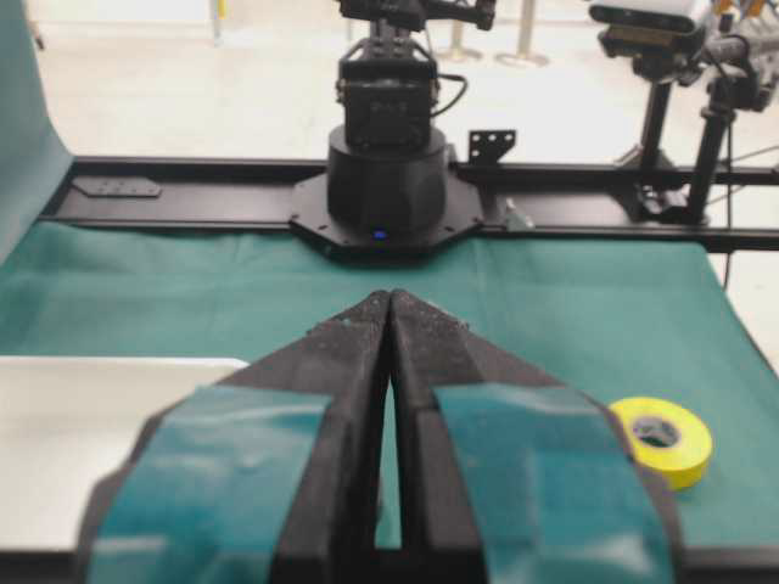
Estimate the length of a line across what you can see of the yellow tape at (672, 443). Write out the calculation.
Physical size ≈ 7.6 cm
Edges: (619, 400), (705, 469)
Apparent size = sqrt((705 - 619)^2 + (469 - 400)^2) = 110 px
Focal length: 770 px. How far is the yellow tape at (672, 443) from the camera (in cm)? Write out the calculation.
Distance = focal length * physical size / apparent size = 770 * 7.6 / 110 = 53.2 cm
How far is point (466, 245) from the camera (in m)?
0.82
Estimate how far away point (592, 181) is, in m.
0.97
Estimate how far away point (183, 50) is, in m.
4.67
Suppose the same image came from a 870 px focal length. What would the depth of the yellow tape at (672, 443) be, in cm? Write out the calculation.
Distance = focal length * physical size / apparent size = 870 * 7.6 / 110 = 60.1 cm
